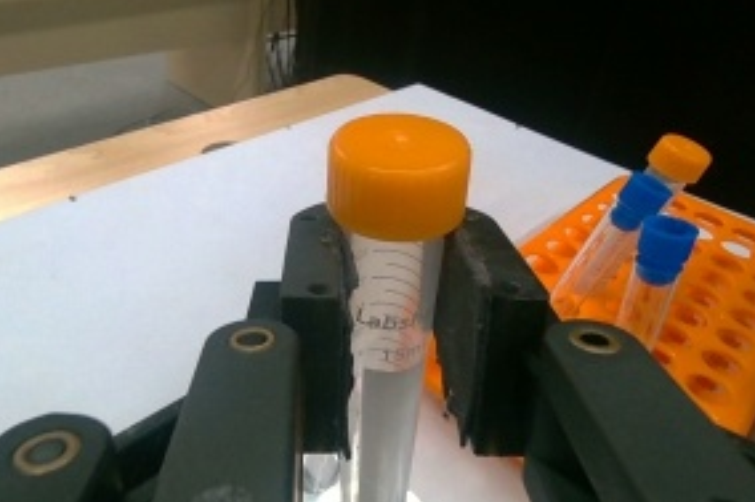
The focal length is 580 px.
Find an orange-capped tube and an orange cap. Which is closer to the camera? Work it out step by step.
Orange-capped tube: pixel (397, 179), depth ≈ 7.7 cm
Orange cap: pixel (679, 158), depth ≈ 23.3 cm
Comparison: 7.7 < 23.3
Answer: orange-capped tube
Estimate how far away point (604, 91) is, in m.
1.064
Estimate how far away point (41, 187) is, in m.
0.431
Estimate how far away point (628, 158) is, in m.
1.062
